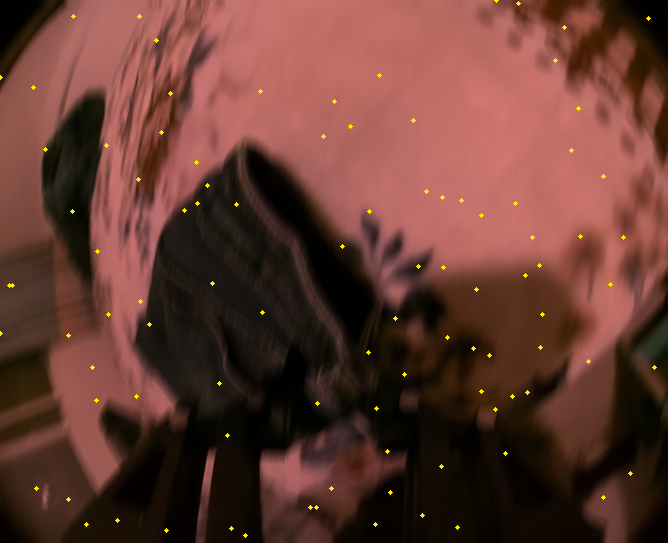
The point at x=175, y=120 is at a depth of 17.7 cm.
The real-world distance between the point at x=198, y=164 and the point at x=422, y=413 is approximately 20.8 cm.
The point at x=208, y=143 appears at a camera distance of 15.5 cm.
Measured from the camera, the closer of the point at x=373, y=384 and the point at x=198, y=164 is the point at x=373, y=384.
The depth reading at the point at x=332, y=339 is 9.0 cm.
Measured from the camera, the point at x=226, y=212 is 10.6 cm away.
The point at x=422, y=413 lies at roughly 6.7 cm from the camera.
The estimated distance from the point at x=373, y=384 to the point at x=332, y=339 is 2.2 cm.
